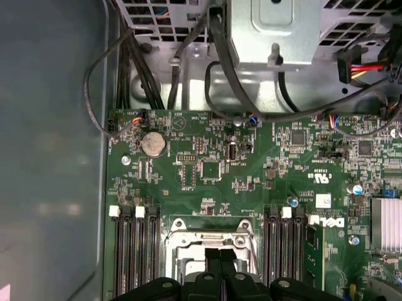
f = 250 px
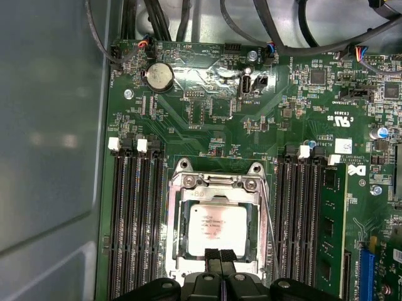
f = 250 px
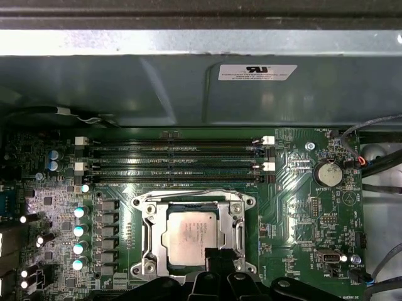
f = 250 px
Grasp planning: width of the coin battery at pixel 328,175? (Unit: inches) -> 0.9 in
